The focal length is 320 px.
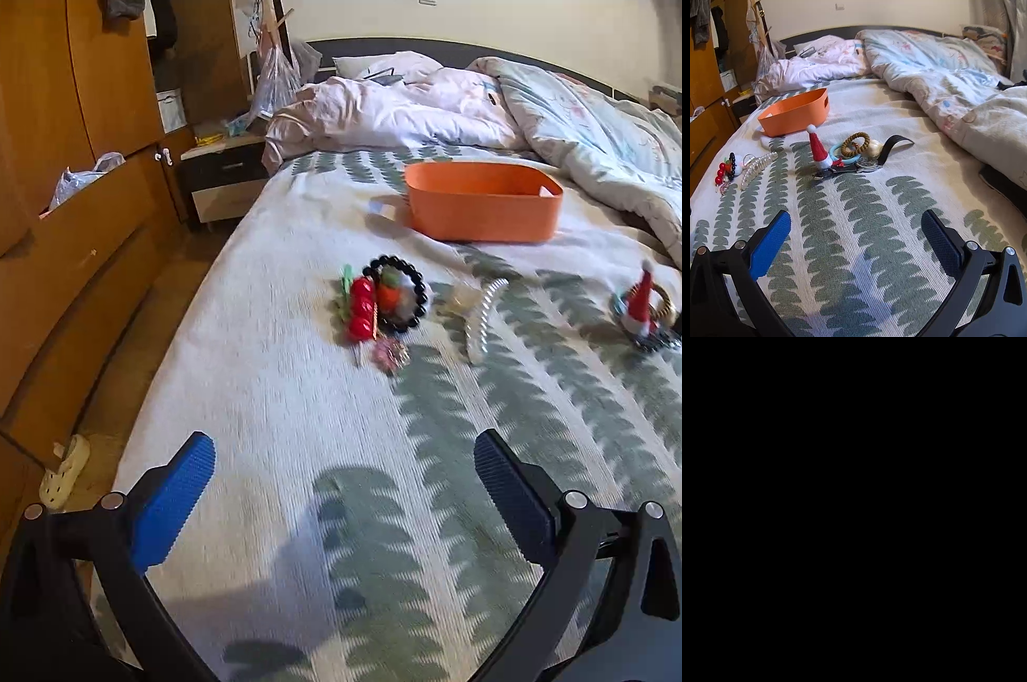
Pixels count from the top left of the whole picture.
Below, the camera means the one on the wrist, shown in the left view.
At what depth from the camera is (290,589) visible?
124mm

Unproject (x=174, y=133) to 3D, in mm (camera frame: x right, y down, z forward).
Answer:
(-783, -982, 1156)

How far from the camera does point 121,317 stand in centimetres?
81.7

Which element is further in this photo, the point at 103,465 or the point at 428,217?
the point at 103,465

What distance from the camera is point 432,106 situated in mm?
674

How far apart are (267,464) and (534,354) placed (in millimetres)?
214

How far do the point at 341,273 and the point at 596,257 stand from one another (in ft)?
1.08

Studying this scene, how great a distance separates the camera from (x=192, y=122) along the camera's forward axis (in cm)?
128.2

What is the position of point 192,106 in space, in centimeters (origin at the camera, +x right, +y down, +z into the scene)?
(-75.7, -120.4, 121.2)

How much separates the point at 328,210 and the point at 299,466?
1.157ft

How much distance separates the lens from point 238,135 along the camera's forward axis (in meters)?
1.19

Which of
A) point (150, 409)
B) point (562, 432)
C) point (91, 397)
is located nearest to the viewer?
point (562, 432)

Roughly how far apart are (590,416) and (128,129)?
4.719ft

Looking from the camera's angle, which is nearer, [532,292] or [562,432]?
[562,432]

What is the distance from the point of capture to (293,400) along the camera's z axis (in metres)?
0.21

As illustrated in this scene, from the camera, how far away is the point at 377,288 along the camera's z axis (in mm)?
258

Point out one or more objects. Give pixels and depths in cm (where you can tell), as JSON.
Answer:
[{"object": "pink sparkly trinket", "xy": [390, 355], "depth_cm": 23.3}, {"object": "red bead clip", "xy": [361, 310], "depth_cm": 23.9}, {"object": "black bead bracelet", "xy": [396, 293]}]

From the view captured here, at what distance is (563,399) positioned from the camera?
0.625 ft
